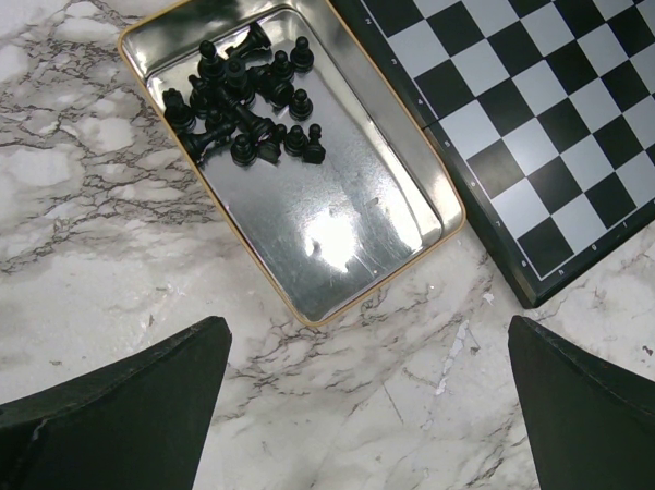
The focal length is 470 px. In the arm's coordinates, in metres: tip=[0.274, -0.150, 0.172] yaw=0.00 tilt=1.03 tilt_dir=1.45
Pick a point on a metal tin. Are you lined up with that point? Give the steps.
Metal tin: pixel (336, 220)
Going straight down, the gripper lands at: (328, 332)
Offset right in the picture ~ 0.004 m
Offset up in the picture ~ 0.072 m
Picture right, in the arm's axes = (cos(yaw), sin(yaw)) = (cos(0.00), sin(0.00)) = (1.000, 0.000)
Picture up, in the arm's axes = (-sin(yaw), cos(yaw)) = (0.000, 1.000)
Move = offset right * picture right + offset up * picture up = 0.004 * (1.000, 0.000) + 0.072 * (0.000, 1.000) = (0.004, 0.072) m
Target = tip + move = (0.274, -0.150) + (0.004, 0.072) = (0.278, -0.078) m
Distance to move = sqrt(0.004**2 + 0.072**2) = 0.072 m
Lined up (within 0.02 m)? 0.072 >= 0.02, so no
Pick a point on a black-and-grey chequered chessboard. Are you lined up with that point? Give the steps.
Black-and-grey chequered chessboard: pixel (589, 102)
Going straight down, the gripper lands at: (328, 332)
Offset right in the picture ~ 0.184 m
Offset up in the picture ~ 0.164 m
Picture right, in the arm's axes = (cos(yaw), sin(yaw)) = (cos(0.00), sin(0.00)) = (1.000, 0.000)
Picture up, in the arm's axes = (-sin(yaw), cos(yaw)) = (0.000, 1.000)
Move = offset right * picture right + offset up * picture up = 0.184 * (1.000, 0.000) + 0.164 * (0.000, 1.000) = (0.184, 0.164) m
Target = tip + move = (0.274, -0.150) + (0.184, 0.164) = (0.458, 0.014) m
Distance to move = sqrt(0.184**2 + 0.164**2) = 0.246 m
Lined up (within 0.02 m)? 0.246 >= 0.02, so no
